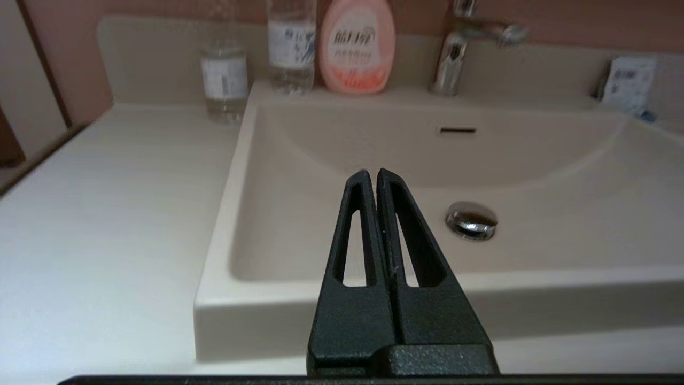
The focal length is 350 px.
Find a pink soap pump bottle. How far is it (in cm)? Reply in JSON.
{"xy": [357, 31], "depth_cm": 46.4}
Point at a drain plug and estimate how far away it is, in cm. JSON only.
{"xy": [471, 220], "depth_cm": 45.6}
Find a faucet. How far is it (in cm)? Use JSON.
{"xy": [499, 31], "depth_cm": 40.5}
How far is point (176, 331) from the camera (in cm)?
23.9
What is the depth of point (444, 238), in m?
0.45
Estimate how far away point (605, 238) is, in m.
0.43
